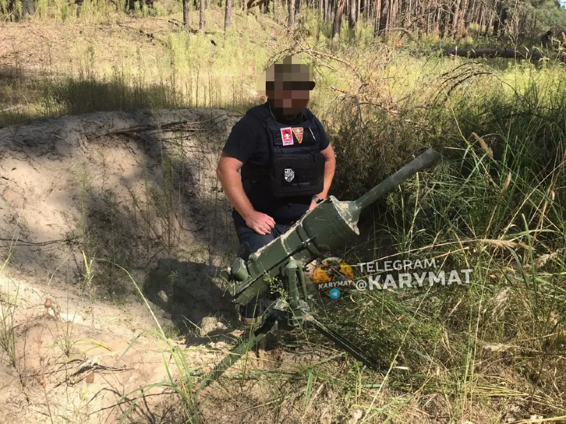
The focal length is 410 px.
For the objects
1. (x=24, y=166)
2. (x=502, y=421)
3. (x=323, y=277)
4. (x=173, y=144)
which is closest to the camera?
(x=502, y=421)

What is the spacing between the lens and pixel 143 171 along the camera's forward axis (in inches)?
167

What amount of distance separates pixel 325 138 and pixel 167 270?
81.2 inches

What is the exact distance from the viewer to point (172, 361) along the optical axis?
225 cm

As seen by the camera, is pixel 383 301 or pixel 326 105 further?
pixel 326 105

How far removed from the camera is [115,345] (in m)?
2.29

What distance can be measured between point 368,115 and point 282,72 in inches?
79.3

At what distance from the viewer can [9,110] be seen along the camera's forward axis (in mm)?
4629

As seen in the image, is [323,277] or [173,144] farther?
[173,144]

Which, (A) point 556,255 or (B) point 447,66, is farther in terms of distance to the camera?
(B) point 447,66

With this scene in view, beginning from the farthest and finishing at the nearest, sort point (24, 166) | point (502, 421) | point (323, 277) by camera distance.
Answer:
point (24, 166) > point (323, 277) > point (502, 421)

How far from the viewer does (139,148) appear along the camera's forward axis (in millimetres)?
4367

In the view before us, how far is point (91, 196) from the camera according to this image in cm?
390

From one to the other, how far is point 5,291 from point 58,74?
4265 mm

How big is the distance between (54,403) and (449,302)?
198 cm

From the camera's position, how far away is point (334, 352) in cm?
225

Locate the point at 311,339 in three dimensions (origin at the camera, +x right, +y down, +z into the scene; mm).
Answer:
(167, 750, 2402)

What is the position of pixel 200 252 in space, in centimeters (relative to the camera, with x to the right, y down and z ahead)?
(-81, 40, 405)

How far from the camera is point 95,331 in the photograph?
240 centimetres

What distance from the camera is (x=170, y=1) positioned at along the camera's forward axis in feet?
56.3

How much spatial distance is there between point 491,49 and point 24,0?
1078 cm

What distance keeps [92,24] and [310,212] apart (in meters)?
11.0

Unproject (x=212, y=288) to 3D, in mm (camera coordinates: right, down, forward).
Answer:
(-635, 682, 3668)
